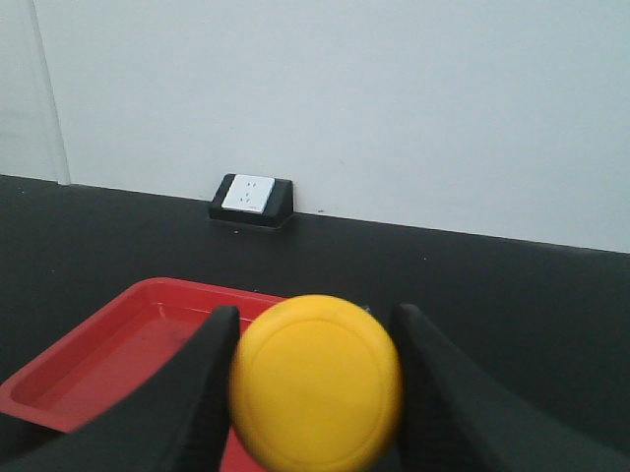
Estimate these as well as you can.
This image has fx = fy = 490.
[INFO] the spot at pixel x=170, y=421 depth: 71 millimeters
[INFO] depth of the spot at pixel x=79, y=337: 567 millimeters
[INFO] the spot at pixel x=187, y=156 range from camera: 1042 millimeters
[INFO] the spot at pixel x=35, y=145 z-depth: 1167 millimeters
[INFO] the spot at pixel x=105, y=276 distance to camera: 758 millimeters
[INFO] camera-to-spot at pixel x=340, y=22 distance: 834 millimeters
